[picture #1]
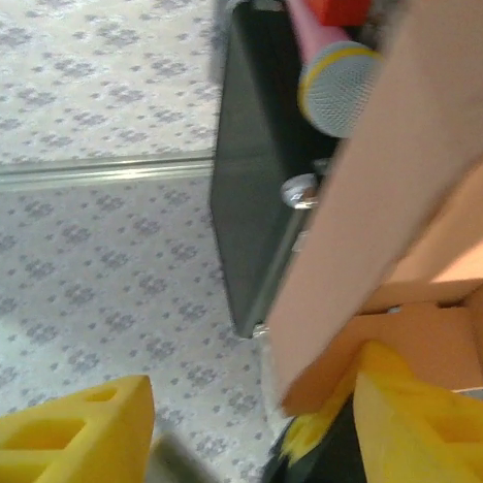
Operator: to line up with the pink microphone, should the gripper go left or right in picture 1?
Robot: Right.
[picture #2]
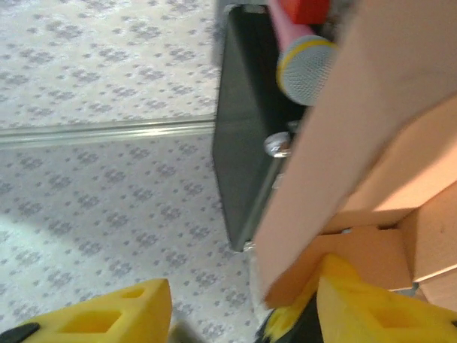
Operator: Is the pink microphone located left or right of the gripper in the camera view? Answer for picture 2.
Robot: Right.
